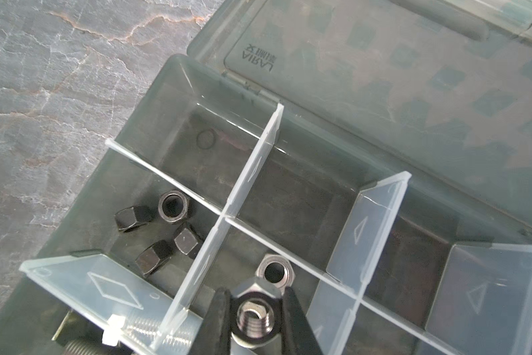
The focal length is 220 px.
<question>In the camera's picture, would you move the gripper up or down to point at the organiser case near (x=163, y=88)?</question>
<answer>up</answer>
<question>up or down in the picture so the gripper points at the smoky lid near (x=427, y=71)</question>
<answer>up</answer>
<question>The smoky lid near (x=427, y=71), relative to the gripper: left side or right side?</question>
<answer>right</answer>
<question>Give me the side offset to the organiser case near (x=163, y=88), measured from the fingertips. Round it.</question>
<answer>left: 2 inches</answer>
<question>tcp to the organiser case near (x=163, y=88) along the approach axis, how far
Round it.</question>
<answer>3 inches</answer>
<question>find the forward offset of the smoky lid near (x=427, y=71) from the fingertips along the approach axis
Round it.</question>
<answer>6 inches</answer>
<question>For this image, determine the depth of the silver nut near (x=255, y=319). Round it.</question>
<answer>4 inches</answer>
